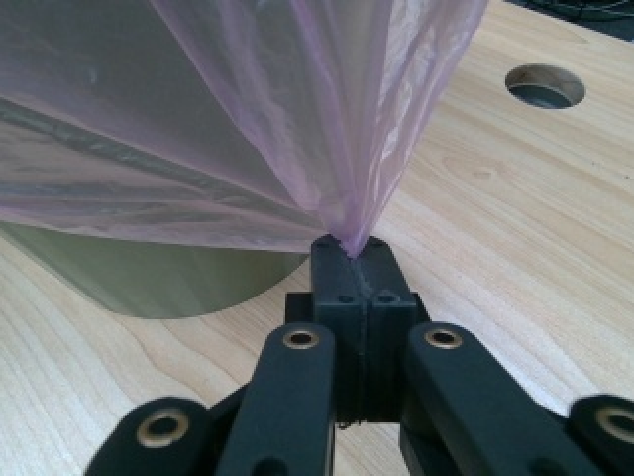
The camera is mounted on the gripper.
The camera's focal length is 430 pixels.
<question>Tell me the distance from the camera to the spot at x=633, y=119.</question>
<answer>25.9 cm</answer>
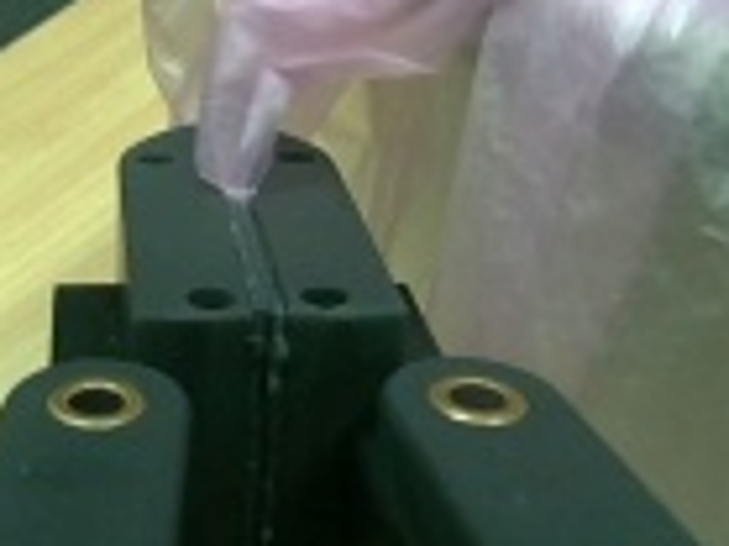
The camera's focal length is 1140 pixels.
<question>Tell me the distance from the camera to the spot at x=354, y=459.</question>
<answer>8.8 cm</answer>
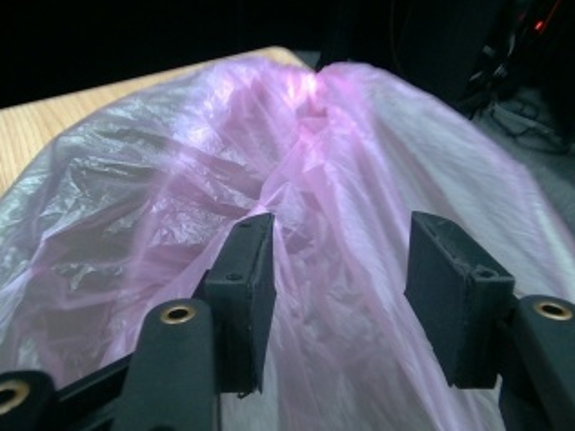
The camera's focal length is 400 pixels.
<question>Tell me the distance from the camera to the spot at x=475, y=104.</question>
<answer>163.7 cm</answer>
